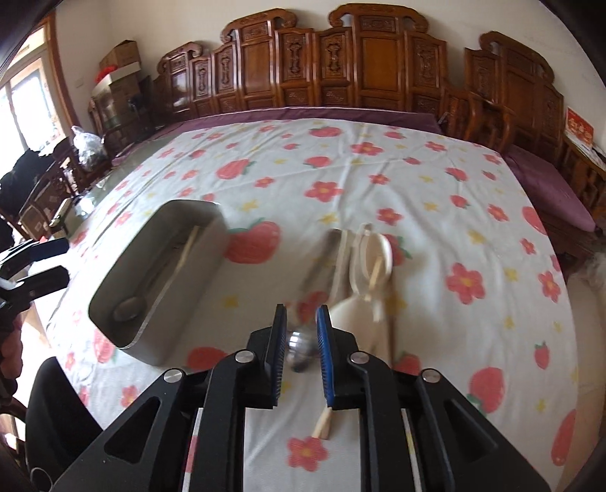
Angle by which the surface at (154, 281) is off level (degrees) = 1 degree
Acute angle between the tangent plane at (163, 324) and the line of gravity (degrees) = 2 degrees
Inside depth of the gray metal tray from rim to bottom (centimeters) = 5.3 centimeters
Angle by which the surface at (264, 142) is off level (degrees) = 0 degrees
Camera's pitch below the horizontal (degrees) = 48 degrees
